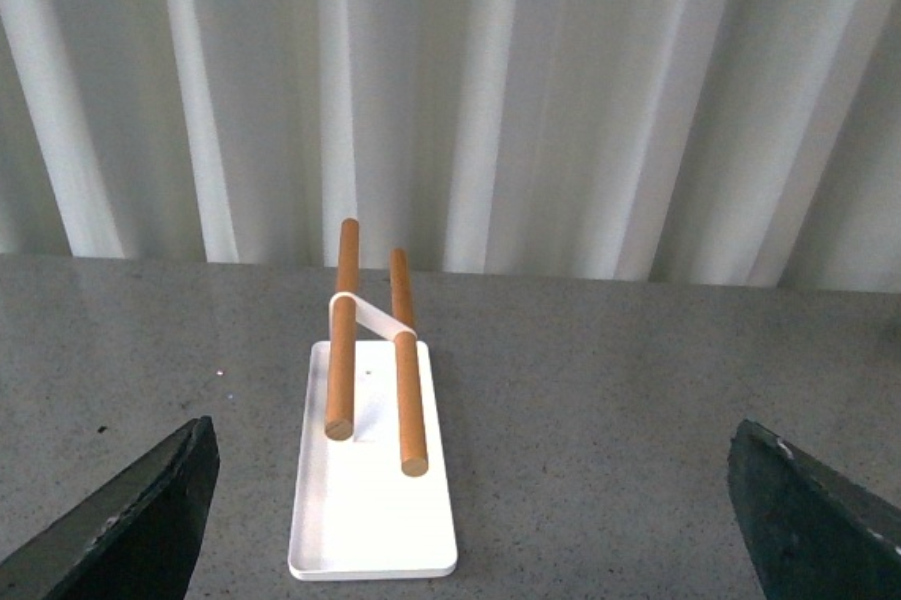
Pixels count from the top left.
Left/right offset of the white tray seen at (x=370, y=517) with respect to the end effector? -> Roughly 3.5 centimetres to the left.
How far in front of the end effector tip, along its axis, is the white tray seen at (x=370, y=517)? -> 22.1 centimetres.
Looking at the wrist camera feed, what's the up/down separation between the white tray seen at (x=370, y=517) and the gripper's pointing line? -> 26.0 centimetres down.
